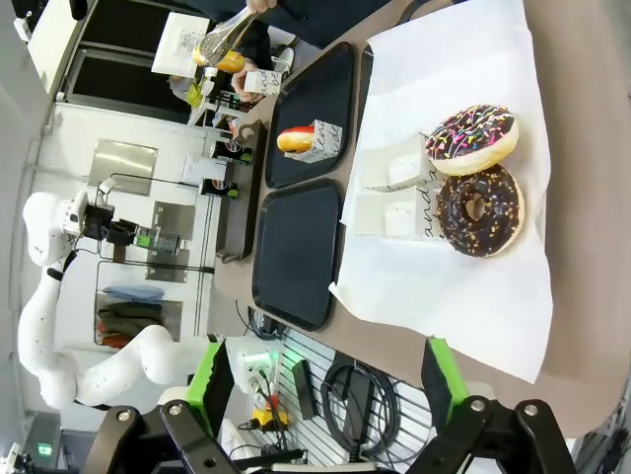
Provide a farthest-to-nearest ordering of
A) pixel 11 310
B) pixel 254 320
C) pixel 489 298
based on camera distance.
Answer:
pixel 11 310
pixel 254 320
pixel 489 298

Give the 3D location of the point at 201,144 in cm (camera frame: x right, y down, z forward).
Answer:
(-113.2, -107.9, 353.5)

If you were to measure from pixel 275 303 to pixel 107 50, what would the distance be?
3.883 m

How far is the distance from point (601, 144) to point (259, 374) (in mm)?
929

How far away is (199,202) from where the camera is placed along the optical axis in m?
3.605

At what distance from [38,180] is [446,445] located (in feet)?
13.032

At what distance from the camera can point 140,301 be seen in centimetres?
340.5

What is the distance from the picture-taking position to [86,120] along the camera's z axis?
301.4cm

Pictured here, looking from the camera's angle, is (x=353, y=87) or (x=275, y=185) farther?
(x=275, y=185)

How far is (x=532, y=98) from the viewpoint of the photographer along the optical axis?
273 millimetres

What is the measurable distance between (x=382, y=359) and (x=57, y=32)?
427.6 cm

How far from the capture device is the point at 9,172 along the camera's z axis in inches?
88.12

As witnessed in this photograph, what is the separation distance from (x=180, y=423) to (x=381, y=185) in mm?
375

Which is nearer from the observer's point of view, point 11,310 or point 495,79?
point 495,79

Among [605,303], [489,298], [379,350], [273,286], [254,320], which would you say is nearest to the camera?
[605,303]

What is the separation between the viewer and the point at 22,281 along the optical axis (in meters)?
2.774

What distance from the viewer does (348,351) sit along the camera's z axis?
0.500m

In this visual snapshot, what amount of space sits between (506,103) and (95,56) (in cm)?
415.4

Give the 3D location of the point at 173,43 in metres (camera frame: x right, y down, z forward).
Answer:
(-0.943, -1.404, 2.077)

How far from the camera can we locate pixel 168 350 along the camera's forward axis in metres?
0.848

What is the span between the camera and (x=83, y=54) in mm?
2936

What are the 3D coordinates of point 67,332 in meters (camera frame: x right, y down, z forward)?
(-2.511, 0.867, 3.067)

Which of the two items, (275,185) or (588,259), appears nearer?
(588,259)
